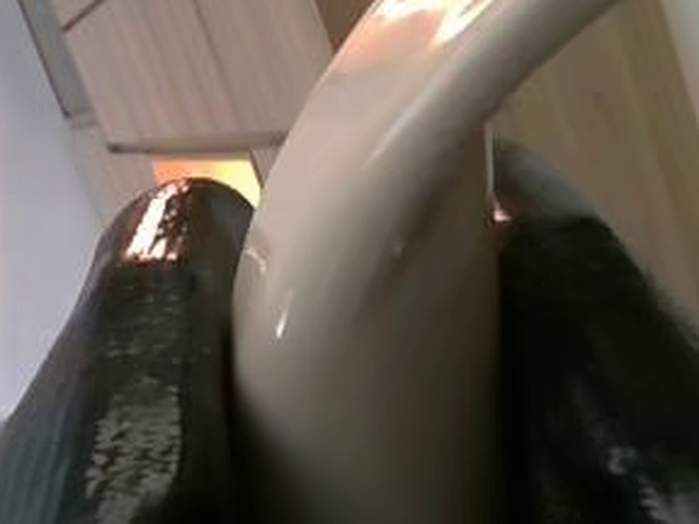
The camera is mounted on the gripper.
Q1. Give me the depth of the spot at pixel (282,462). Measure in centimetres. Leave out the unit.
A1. 6.8

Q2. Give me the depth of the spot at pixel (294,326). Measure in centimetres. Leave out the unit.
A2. 6.5

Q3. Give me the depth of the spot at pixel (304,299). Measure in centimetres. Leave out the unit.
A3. 6.5

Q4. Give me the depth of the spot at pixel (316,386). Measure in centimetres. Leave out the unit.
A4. 6.6

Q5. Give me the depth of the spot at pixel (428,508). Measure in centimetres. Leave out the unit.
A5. 6.9

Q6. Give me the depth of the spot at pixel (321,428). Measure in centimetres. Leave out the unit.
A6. 6.7

